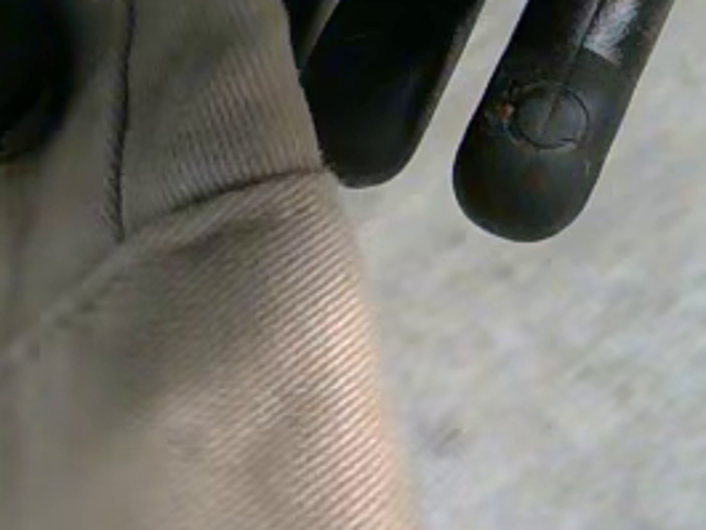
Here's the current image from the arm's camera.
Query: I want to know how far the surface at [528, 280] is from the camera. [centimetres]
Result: Approx. 72.6 cm
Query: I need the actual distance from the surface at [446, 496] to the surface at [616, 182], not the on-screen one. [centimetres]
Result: Approx. 24.4 cm
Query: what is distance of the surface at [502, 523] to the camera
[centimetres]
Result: Approx. 73.6 cm
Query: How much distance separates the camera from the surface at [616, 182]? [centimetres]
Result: Approx. 69.8 cm
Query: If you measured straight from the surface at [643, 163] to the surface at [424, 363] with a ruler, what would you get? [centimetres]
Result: Approx. 20.0 cm
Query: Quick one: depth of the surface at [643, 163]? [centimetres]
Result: Approx. 69.2 cm
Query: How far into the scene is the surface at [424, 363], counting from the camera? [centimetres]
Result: Approx. 75.9 cm
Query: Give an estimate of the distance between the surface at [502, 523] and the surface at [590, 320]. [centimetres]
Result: Approx. 15.0 cm
